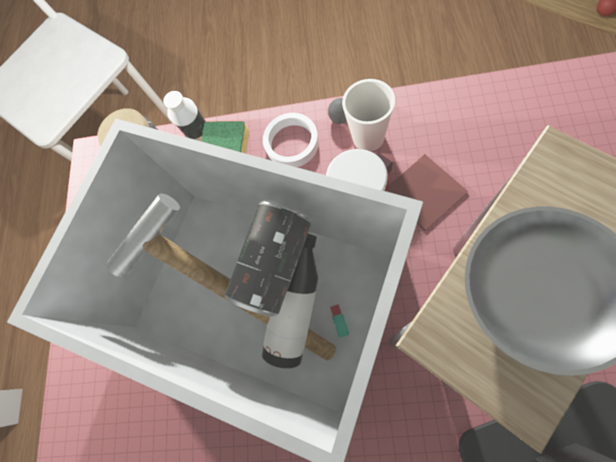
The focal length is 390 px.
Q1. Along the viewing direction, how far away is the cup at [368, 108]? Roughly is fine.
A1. 25 in

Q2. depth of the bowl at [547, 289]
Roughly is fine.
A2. 11 in

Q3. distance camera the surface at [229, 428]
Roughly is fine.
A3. 22 in

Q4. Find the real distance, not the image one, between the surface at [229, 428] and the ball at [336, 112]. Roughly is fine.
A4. 20 in

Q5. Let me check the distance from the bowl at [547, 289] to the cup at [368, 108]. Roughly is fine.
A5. 17 in

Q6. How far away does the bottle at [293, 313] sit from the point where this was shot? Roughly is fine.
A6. 19 in

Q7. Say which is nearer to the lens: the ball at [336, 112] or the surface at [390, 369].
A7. the surface at [390, 369]

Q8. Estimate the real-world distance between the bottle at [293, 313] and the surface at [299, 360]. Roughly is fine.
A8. 3 in

